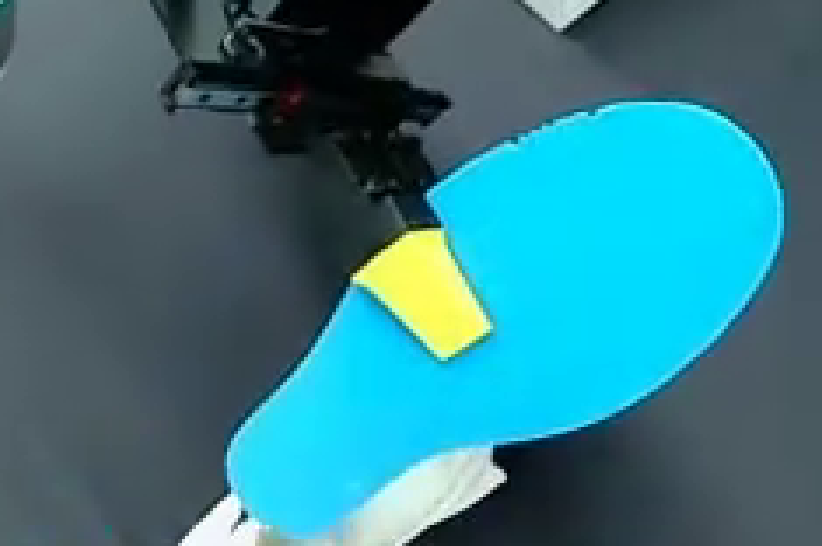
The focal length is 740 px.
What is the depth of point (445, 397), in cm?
24.1
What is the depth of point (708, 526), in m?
0.452
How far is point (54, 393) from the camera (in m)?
0.589
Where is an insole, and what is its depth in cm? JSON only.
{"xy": [617, 229], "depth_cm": 19.3}
